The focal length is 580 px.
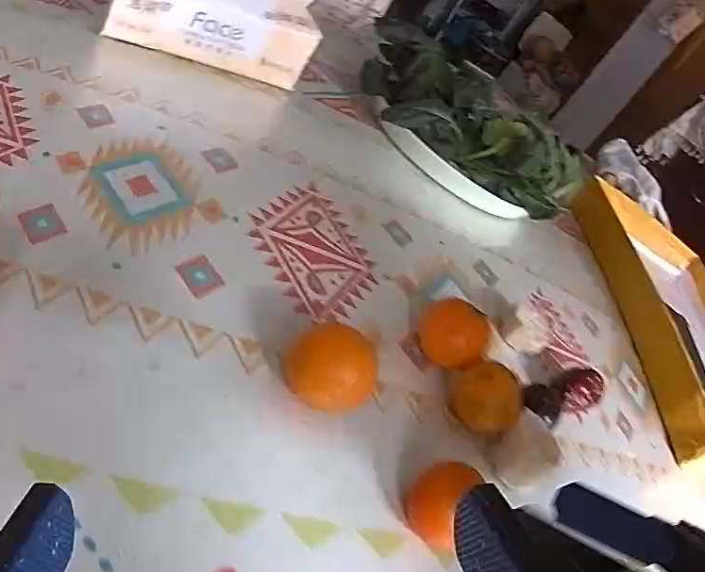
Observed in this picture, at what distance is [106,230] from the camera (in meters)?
0.229

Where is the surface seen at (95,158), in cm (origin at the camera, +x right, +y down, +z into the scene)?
(-12.0, -6.3, 25.4)

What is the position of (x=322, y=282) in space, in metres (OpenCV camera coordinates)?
(-0.015, -0.002, 0.282)

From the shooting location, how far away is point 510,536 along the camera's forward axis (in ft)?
0.304

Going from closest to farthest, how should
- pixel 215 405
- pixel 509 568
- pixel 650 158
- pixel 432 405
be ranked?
pixel 509 568
pixel 215 405
pixel 432 405
pixel 650 158

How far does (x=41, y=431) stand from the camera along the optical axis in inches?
6.32

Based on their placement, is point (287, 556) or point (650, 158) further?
point (650, 158)

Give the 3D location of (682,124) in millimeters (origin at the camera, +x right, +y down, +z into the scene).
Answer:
(1126, -553, 1680)

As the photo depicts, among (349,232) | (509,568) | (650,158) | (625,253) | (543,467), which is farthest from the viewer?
(650,158)

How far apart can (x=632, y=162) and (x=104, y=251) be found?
69.2 cm

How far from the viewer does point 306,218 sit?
0.309m

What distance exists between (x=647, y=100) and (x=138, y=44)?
9.372ft

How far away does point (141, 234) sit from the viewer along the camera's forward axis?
0.239 m

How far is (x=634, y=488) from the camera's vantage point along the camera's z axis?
0.326m

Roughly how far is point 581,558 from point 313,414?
0.118m

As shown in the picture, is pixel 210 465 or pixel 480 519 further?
pixel 210 465

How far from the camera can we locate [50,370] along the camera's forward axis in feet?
0.577

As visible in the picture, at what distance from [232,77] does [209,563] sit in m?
0.313

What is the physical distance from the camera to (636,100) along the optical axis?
261.1 cm

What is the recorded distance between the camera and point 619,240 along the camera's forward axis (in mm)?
502

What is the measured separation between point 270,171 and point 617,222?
35.2cm

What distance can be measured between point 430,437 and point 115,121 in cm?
22.4

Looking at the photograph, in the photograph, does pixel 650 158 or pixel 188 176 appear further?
pixel 650 158
